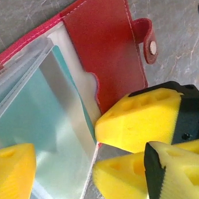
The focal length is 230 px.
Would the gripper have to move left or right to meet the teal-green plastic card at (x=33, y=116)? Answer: left
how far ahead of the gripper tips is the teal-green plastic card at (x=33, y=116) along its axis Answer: 0.021 m
